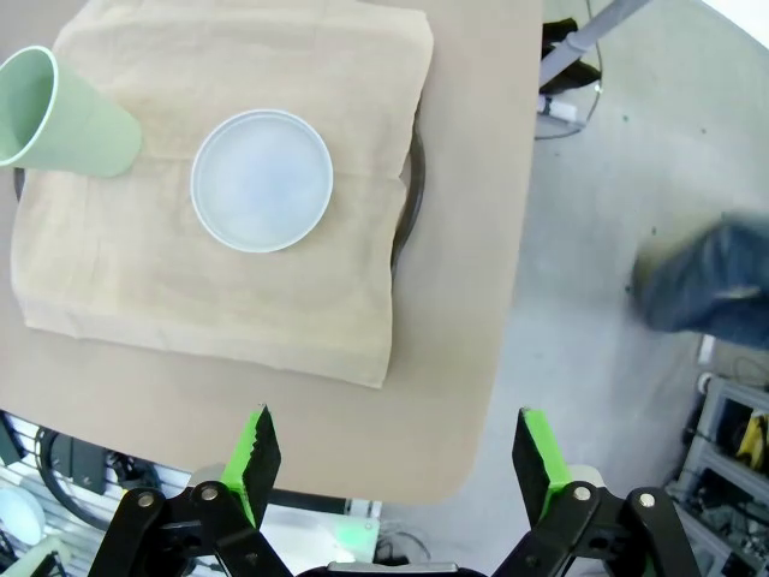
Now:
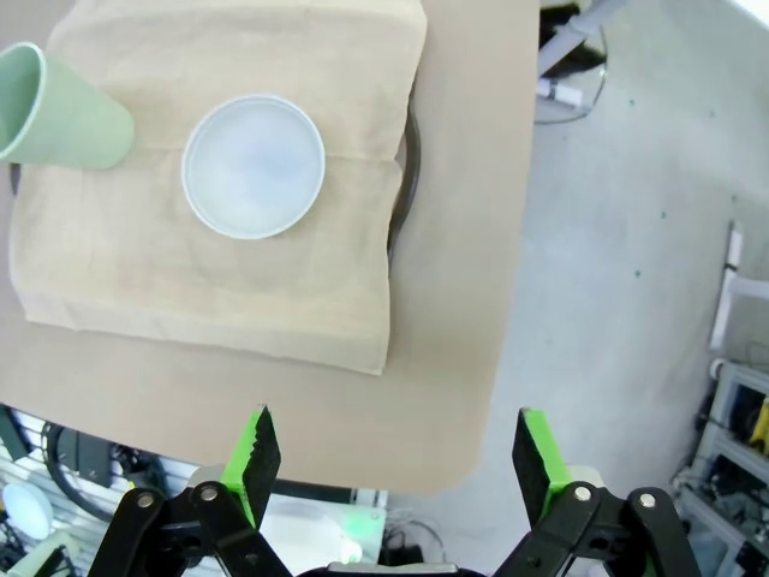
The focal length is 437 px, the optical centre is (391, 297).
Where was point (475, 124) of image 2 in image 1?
[477, 144]
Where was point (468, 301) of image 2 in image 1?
[467, 316]
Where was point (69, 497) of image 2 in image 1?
[61, 503]
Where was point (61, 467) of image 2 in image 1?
[55, 473]
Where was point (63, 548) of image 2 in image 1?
[55, 554]
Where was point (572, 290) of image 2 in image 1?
[562, 304]
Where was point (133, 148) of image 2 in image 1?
[140, 157]
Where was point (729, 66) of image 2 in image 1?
[722, 84]
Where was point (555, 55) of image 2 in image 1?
[551, 72]
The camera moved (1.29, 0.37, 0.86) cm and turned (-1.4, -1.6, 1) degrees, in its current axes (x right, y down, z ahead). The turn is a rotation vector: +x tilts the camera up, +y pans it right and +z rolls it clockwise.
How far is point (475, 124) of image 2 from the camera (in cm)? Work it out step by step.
In image 1: (477, 144)
Lens distortion: too large to triangulate
Depth ≈ 37.1 cm
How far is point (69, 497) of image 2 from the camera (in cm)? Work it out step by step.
In image 1: (61, 503)
Lens distortion: too large to triangulate
Depth ≈ 53.6 cm
